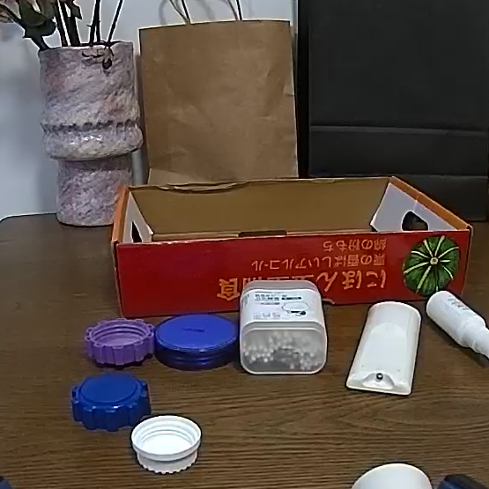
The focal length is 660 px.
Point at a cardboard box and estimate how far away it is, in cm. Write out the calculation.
Pixel: (373, 241)
Opposite edges: (113, 252), (469, 237)
Apparent span = √((469 - 113)² + (252 - 237)²) = 356 px
Physical span ≈ 32.8 cm
Distance from the camera = focal length × physical span / apparent span = 660 × 32.8 / 356 = 60.8 cm
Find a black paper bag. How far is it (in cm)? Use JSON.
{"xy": [393, 58], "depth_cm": 78.9}
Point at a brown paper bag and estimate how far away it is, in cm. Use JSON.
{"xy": [217, 82], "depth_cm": 84.3}
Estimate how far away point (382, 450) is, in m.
0.400
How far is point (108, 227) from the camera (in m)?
0.854
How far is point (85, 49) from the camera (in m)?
0.753
